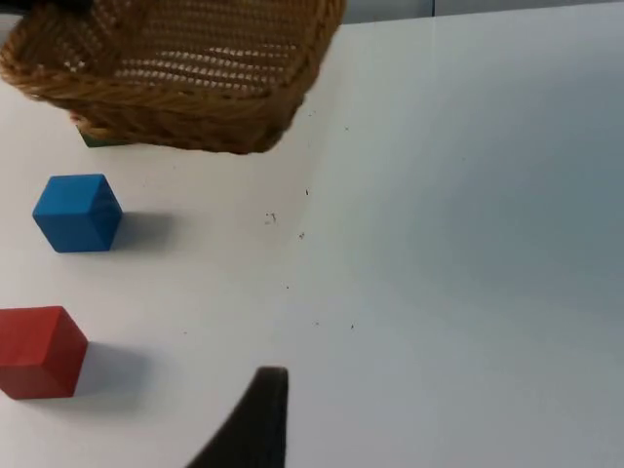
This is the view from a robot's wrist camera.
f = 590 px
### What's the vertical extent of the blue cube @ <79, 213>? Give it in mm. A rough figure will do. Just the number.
50

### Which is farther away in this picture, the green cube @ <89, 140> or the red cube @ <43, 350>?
green cube

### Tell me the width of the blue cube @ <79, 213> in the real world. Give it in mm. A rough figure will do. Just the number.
78

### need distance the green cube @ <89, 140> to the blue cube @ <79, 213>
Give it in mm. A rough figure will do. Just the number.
164

